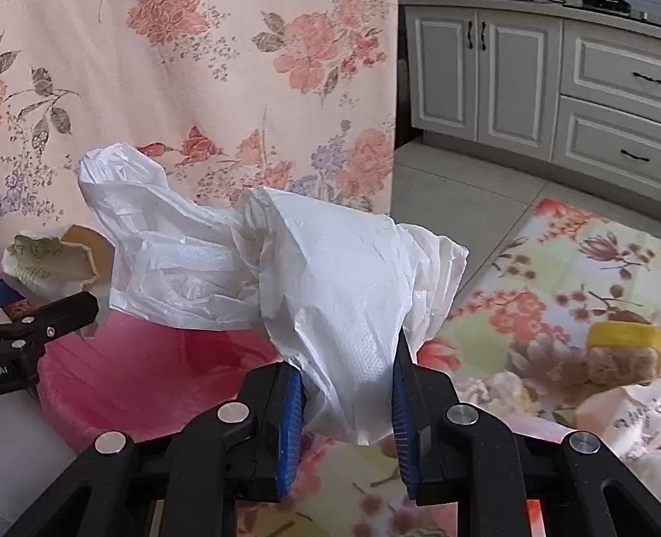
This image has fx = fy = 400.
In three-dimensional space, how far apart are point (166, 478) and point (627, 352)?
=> 28.3 centimeters or so.
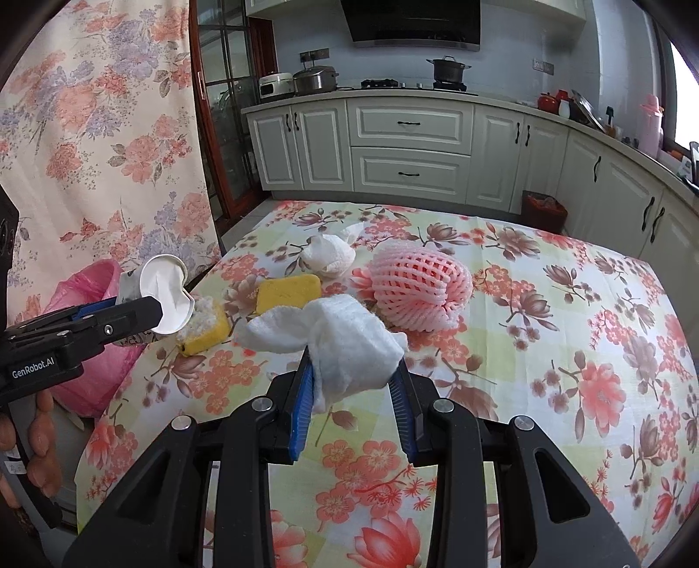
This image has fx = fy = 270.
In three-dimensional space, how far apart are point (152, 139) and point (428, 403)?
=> 69.8 centimeters or so.
